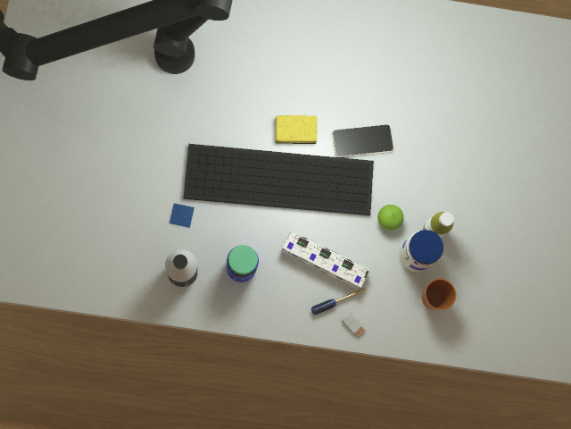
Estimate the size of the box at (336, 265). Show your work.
True size: about 19.7 cm
Endpoints: (286, 240), (364, 279)
Apparent size = sqrt((364 - 286)^2 + (279 - 240)^2) = 87 px
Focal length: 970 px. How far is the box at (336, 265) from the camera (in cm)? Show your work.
Depth = focal length * true size / apparent size = 970 * 19.7 / 87 = 219.6 cm
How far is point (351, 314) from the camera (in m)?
2.21
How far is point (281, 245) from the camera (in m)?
2.24
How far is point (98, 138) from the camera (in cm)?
225.7
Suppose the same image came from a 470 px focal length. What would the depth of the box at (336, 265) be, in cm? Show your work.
Depth = focal length * true size / apparent size = 470 * 19.7 / 87 = 106.4 cm
